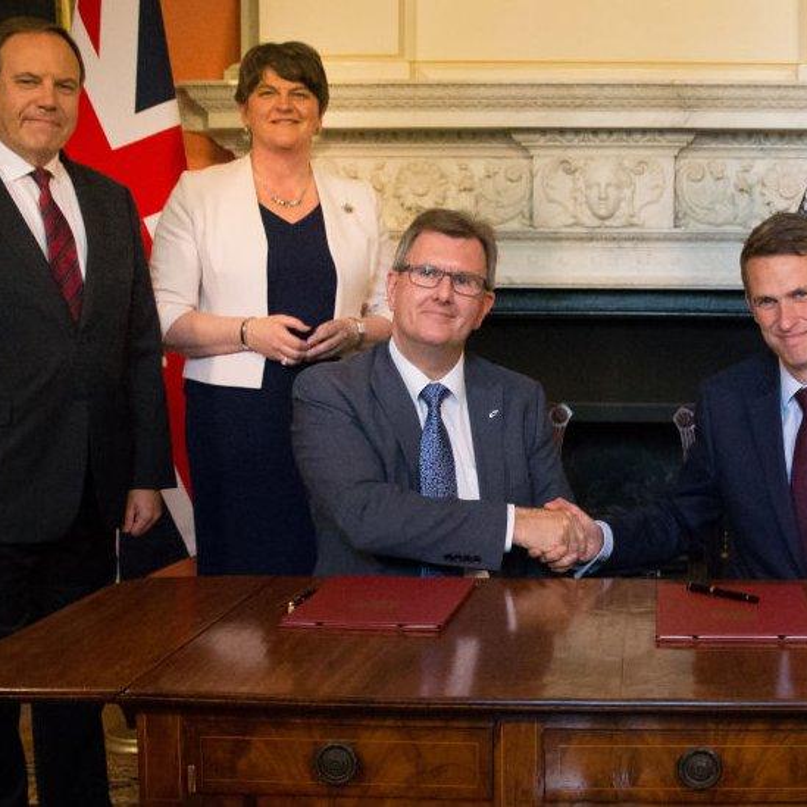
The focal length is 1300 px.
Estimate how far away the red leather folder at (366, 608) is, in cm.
186.1
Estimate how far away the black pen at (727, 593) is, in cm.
193.2
